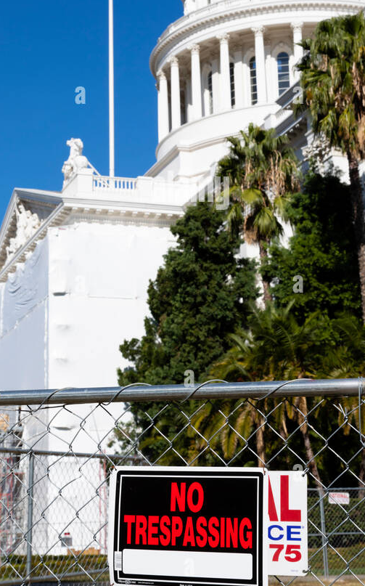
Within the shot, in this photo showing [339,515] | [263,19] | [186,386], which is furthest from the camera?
[263,19]

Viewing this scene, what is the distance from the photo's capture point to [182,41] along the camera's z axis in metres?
60.4

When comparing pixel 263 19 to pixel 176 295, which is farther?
pixel 263 19

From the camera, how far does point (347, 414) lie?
10.3ft

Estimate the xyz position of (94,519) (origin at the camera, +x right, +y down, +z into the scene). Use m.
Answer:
(-2.21, 5.69, 24.03)

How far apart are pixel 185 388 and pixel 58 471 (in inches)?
1003

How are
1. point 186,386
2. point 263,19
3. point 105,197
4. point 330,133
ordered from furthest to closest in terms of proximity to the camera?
1. point 263,19
2. point 105,197
3. point 330,133
4. point 186,386

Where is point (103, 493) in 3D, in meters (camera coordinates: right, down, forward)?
(-1.69, 4.27, 20.35)

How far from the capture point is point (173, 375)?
33.9 meters

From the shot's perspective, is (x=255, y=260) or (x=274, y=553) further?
(x=255, y=260)

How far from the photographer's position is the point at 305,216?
3254 cm

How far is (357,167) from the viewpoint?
27.6 m

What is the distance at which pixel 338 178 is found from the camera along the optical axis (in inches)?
1299

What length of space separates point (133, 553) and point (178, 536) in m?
0.19

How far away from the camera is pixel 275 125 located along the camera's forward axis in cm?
4196

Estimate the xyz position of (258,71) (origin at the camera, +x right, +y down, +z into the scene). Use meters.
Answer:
(4.77, -13.83, 57.45)

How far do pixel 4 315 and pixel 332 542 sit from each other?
35.6 metres

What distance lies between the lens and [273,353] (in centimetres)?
2347

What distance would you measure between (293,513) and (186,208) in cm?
3624

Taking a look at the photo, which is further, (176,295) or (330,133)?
(176,295)

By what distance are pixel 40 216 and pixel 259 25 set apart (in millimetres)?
18672

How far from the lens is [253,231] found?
33252mm

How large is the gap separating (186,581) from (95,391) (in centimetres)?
89
